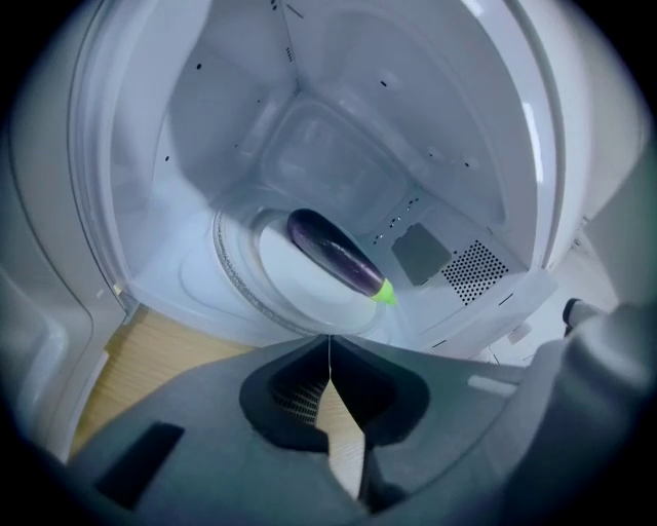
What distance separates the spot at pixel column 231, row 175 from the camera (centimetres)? 17.4 centimetres
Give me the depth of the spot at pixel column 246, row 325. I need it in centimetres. 9.8 centimetres
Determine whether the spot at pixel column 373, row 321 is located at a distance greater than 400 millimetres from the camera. no
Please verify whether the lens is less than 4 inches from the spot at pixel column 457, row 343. no
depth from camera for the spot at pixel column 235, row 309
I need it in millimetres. 98 millimetres
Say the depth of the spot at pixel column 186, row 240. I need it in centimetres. 10.2 centimetres
